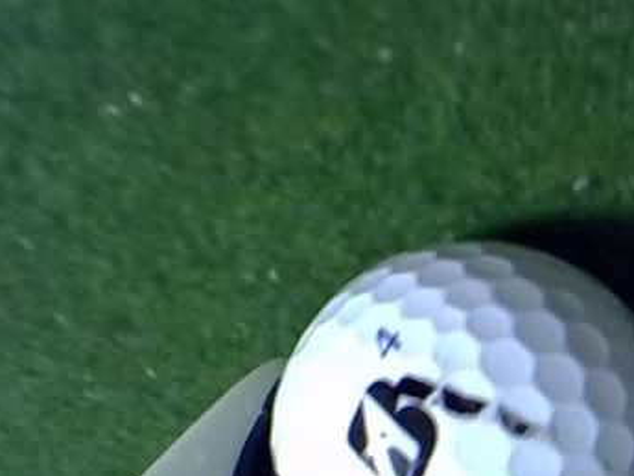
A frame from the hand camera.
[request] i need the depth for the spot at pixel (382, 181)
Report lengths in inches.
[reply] 4.2 inches.
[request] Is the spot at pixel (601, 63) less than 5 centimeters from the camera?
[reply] No.
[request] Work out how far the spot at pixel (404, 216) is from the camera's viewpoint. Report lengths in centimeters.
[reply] Approximately 10.8 centimeters.
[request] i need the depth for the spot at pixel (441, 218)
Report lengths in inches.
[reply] It's 4.3 inches away.
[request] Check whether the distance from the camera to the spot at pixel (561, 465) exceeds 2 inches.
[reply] Yes.
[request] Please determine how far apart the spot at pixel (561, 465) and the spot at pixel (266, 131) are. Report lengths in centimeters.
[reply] roughly 6.4 centimeters
